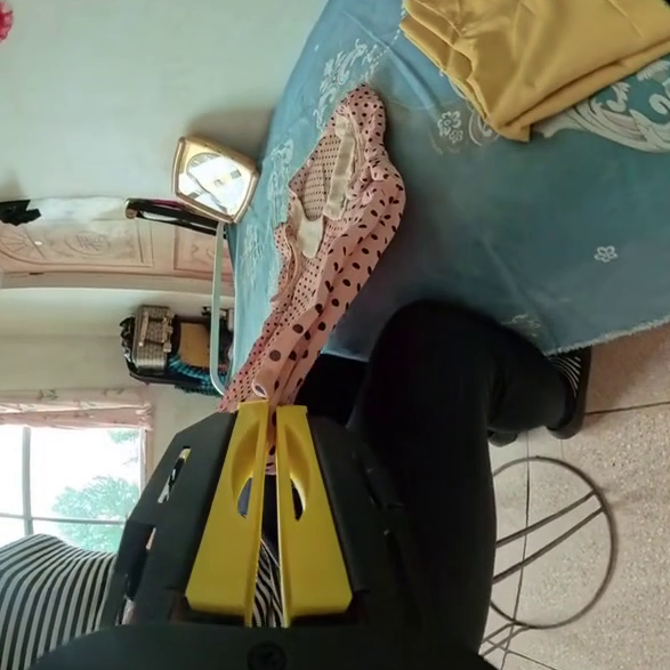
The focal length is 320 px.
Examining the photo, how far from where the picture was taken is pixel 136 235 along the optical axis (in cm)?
190.5

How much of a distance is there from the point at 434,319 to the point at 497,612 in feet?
3.329

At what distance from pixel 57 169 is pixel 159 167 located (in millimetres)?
534

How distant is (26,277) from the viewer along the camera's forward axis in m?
1.909

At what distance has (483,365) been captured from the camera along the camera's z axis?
405 mm

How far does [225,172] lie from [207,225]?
0.496 m

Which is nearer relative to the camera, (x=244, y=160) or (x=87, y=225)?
(x=244, y=160)

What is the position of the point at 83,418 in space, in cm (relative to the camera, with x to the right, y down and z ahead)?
(-268.7, 77.5, 265.8)

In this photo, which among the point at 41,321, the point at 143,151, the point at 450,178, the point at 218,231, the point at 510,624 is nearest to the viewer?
the point at 450,178

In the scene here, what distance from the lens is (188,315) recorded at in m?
2.991

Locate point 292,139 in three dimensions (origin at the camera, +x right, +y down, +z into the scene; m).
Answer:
(-0.108, -0.648, 0.979)

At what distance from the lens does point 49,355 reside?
2.692 m

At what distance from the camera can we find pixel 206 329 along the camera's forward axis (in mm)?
2982

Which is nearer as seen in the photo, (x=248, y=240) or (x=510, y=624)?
(x=510, y=624)

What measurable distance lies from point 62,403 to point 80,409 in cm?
22.2

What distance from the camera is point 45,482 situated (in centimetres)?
242.8

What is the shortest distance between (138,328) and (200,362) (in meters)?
0.663

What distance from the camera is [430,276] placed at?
0.438 meters

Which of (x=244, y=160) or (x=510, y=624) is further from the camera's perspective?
(x=244, y=160)

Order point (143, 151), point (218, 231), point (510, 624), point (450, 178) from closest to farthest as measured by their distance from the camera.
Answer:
point (450, 178) → point (510, 624) → point (143, 151) → point (218, 231)

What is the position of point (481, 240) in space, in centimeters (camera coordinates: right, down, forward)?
(17.2, -11.5, 36.2)

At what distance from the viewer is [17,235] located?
148.0cm

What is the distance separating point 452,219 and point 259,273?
931 millimetres
